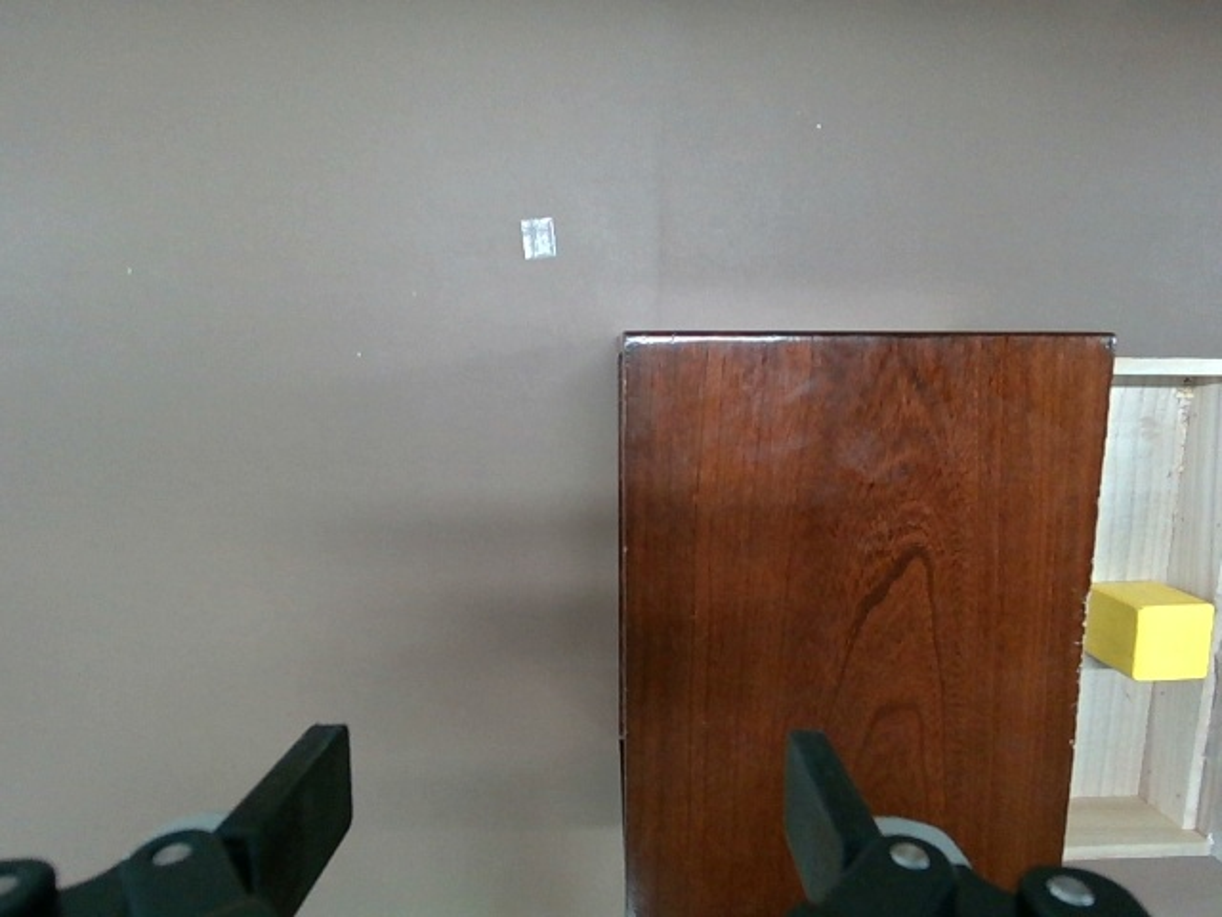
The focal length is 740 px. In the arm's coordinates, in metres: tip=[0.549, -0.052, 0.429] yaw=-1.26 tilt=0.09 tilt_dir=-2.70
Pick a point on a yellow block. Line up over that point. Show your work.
Yellow block: pixel (1148, 629)
Spot straight below the gripper: (597, 446)
Error right in the picture ≈ 0.339 m
Error up in the picture ≈ -0.095 m
Picture right, in the arm's axes = (cos(yaw), sin(yaw)) = (cos(-1.26), sin(-1.26)) = (0.306, -0.952)
Picture up, in the arm's axes = (-sin(yaw), cos(yaw)) = (0.952, 0.306)
Move = error right × picture right + error up × picture up = 0.339 × (0.306, -0.952) + (-0.095) × (0.952, 0.306) = (0.013, -0.352) m
Target = tip + move = (0.549, -0.052) + (0.013, -0.352) = (0.562, -0.404) m
Length of the move = √(0.013² + (-0.352)²) = 0.352 m
Lined up already (within 0.02 m)? 0.352 ≥ 0.02, so no
